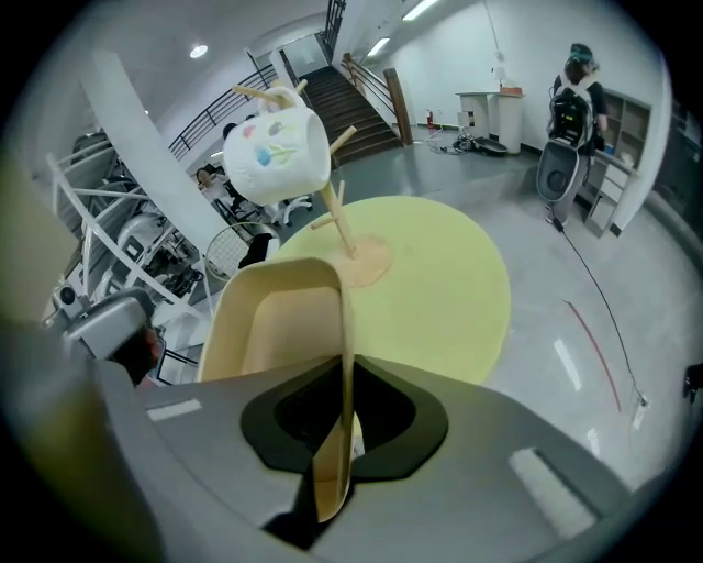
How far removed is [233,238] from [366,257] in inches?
55.90

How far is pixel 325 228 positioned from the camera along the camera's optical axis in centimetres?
50.0

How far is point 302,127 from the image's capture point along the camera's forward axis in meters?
0.113

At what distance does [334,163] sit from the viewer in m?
2.383

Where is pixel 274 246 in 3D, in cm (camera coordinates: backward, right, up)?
(-111.5, -56.3, 20.1)

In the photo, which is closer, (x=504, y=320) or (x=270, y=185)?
(x=270, y=185)

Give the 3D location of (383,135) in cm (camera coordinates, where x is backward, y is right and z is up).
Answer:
(-236.3, 54.2, 241.9)

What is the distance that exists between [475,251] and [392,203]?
0.274m

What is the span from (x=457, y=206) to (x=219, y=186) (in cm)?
293.3

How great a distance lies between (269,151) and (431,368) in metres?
0.318

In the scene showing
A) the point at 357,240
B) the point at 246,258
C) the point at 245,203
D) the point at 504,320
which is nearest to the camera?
the point at 504,320

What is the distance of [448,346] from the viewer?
0.696ft

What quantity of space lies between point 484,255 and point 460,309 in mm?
131

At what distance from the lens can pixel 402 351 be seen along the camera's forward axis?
23.1cm

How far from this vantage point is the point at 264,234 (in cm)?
121.6

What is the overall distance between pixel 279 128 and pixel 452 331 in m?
0.324

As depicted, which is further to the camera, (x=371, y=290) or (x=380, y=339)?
(x=371, y=290)

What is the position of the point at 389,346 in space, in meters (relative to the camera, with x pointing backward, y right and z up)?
(-0.241, 0.057, -0.111)

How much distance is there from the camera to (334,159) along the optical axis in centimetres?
239.4

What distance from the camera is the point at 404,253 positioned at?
1.112 ft

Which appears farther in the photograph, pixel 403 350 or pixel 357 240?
pixel 357 240

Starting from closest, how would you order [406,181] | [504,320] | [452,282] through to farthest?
[504,320]
[452,282]
[406,181]

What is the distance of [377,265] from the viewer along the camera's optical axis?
335 millimetres
